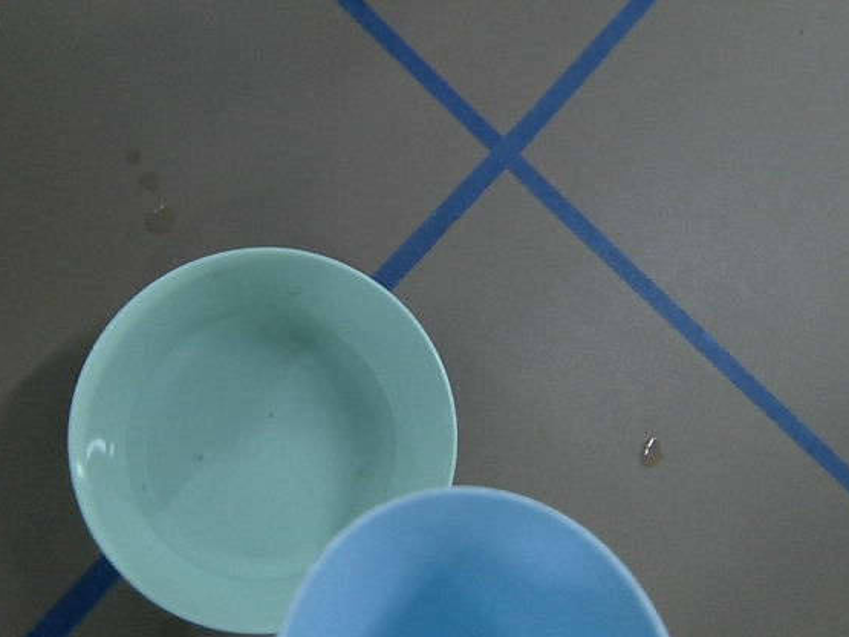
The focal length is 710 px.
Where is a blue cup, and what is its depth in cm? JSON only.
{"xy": [404, 616], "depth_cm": 15.4}
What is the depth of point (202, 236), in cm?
27.5
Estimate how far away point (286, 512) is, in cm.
25.8
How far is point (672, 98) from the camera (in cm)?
34.7
